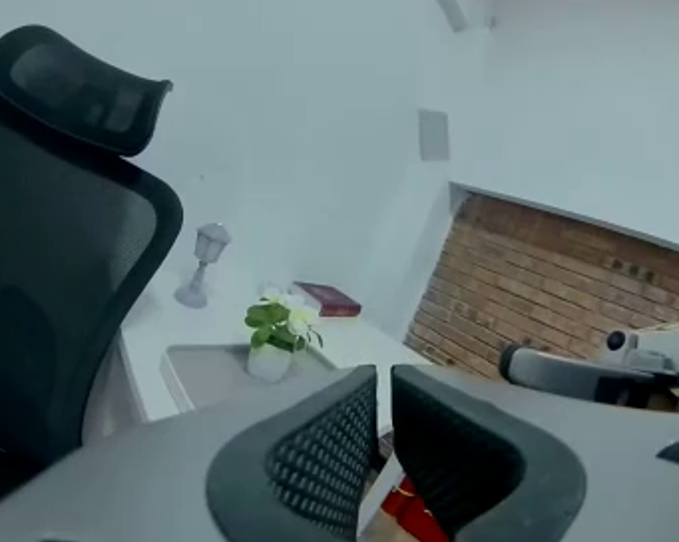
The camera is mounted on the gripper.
1. I'd like the distance from the camera to point (482, 281). Give it in cm. Tell me briefly.
It's 119.9 centimetres away.
2. what's the real distance point (456, 26) to point (482, 281)
Give it in cm. Tell me briefly.
I get 117.7 centimetres.
3. Is point (496, 46) nearer than 50 centimetres to the camera or not? Write 1 for yes and 0 for no.
0
4. Under 100 centimetres from the camera, point (146, 244)? Write 1 for yes and 0 for no.
1
5. From where the camera is, is point (112, 98) the more distant one compared to point (456, 26)? Write 1 for yes and 0 for no.
0
6. Now find how far point (112, 98) is from point (560, 140). Give it in cm. Tell me briefly.
approx 135.1 centimetres
7. Is point (162, 82) farther from the camera than point (560, 140)? Write 1 for yes and 0 for no.
0
8. Not the pixel distance, the real one: how far is point (496, 46) from point (162, 82)? Give it in cm. Tell me briefly.
Straight line: 150.2 centimetres.
